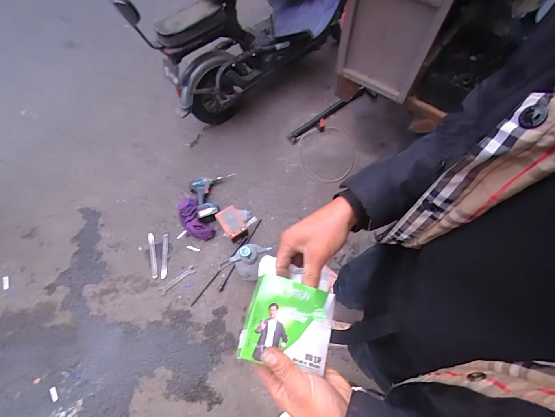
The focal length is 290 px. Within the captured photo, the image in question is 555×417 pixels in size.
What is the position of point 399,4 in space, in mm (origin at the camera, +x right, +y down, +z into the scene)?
(359, -599, 854)

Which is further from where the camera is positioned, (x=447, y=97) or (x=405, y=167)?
(x=447, y=97)

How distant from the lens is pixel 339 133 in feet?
5.861

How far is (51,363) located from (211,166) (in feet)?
3.813

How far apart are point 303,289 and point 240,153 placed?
139.8 cm

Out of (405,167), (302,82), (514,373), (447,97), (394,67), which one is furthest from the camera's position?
(302,82)

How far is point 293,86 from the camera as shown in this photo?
1.782 metres

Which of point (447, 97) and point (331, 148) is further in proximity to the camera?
point (331, 148)

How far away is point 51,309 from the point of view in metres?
1.350

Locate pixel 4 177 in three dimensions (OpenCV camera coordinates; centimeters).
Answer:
(-138.7, -15.9, 147.6)

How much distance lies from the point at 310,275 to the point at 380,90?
1.057 m

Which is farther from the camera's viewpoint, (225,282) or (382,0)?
(225,282)

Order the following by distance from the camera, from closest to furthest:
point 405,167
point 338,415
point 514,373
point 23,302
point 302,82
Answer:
point 514,373 → point 338,415 → point 405,167 → point 23,302 → point 302,82

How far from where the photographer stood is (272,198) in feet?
5.195

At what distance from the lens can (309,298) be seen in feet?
1.249

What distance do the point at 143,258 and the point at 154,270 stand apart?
8.3cm

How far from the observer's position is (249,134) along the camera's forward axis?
1746mm

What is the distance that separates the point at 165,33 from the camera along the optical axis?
121.1 cm

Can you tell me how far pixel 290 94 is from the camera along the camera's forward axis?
177.1cm

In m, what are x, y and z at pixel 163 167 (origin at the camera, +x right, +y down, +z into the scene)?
(-0.633, -0.229, 1.621)

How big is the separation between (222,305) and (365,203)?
45.88 inches

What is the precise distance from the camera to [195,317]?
53.44 inches

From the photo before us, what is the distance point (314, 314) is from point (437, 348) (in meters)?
0.142
